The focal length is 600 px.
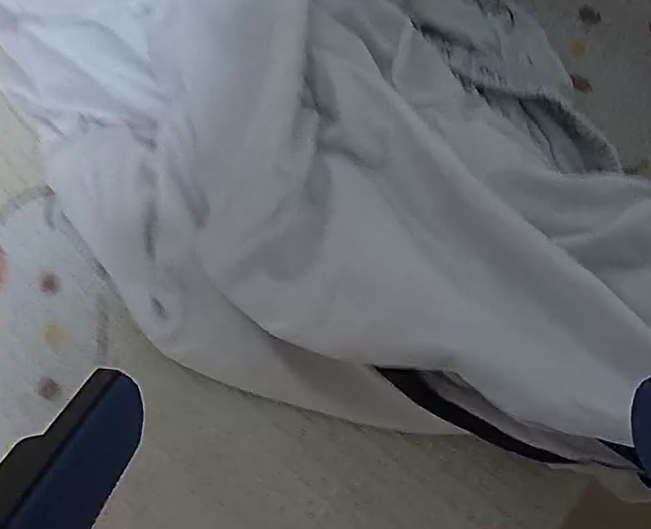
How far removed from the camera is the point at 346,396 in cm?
21.8

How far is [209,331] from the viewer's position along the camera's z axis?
0.757ft

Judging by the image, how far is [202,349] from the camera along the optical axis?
22.9 centimetres

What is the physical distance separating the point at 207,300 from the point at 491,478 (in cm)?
13.0

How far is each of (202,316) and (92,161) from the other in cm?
9.4

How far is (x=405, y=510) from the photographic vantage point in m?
0.209

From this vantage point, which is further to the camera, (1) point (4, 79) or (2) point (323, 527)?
(1) point (4, 79)

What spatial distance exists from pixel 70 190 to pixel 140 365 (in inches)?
3.51

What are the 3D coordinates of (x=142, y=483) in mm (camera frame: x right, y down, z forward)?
(-73, 88, 218)

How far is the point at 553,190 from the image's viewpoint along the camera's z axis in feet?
0.685

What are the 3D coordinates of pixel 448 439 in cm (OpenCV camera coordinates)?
(4.5, 6.7, 21.7)

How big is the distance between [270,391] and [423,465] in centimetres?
6.4

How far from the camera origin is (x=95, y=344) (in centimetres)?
23.6

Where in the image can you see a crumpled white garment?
(316, 160)

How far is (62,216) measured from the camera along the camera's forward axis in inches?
10.02

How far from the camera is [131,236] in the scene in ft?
0.813
